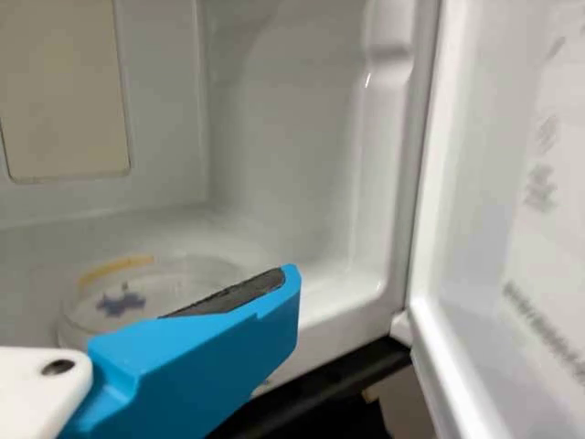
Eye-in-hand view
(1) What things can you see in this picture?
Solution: A white microwave-like chamber with a door, a round clear plate, a beige wall panel and a blue gripper finger with a dark pad.
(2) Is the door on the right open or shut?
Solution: Open
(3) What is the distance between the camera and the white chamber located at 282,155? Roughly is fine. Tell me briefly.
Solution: Approximately 0.32 m.
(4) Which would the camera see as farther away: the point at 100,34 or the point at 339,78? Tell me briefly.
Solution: The point at 100,34.
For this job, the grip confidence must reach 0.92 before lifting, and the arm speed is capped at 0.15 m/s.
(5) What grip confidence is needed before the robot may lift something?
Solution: The grip confidence must reach 0.92 before lifting.
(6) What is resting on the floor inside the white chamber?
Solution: A round clear plate
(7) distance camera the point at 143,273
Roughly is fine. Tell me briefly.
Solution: Roughly 0.26 m.
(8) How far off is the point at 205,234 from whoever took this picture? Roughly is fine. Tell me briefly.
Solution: It's roughly 0.37 m from the lens.
